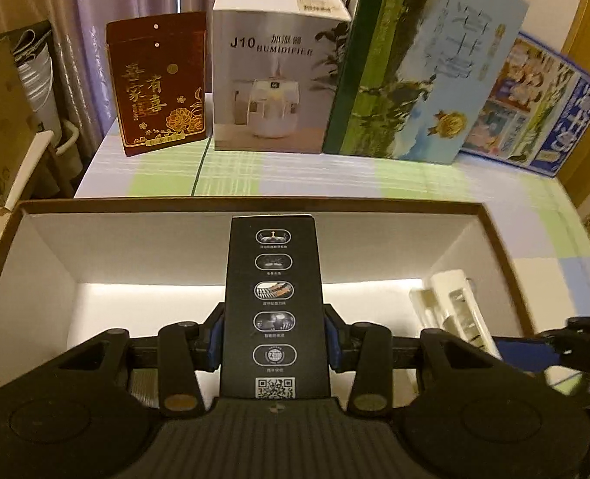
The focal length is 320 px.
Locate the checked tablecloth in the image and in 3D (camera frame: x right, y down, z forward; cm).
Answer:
(371, 178), at (9.5, -7.5, 38.9)

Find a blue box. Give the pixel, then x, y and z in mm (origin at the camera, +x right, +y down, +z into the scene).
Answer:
(540, 104), at (389, -205, 364)

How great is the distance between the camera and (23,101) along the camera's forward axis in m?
0.72

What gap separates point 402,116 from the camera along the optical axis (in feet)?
1.17

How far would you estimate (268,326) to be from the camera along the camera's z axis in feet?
0.38

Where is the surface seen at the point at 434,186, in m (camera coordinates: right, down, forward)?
(0.187, -0.069, 0.401)

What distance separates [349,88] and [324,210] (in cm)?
19.3

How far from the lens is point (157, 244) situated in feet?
0.69

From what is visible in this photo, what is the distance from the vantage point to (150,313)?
252 millimetres

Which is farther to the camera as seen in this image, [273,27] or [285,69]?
[285,69]

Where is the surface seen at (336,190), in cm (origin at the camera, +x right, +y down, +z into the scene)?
(4.9, -5.7, 36.9)

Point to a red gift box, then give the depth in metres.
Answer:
(157,83), 0.296 metres

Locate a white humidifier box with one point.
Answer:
(276, 74)

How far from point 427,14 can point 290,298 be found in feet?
1.00

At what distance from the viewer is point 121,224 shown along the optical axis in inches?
7.45

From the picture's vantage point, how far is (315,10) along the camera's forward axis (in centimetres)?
25.4

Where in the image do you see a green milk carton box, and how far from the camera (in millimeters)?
(423, 74), 307 millimeters

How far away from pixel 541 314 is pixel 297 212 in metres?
0.34

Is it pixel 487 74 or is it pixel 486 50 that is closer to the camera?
pixel 486 50

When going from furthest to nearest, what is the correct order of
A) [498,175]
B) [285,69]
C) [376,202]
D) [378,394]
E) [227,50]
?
[498,175], [285,69], [227,50], [376,202], [378,394]

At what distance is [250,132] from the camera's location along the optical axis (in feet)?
1.19

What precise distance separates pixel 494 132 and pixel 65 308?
1.960 feet

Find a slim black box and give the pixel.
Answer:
(274, 303)
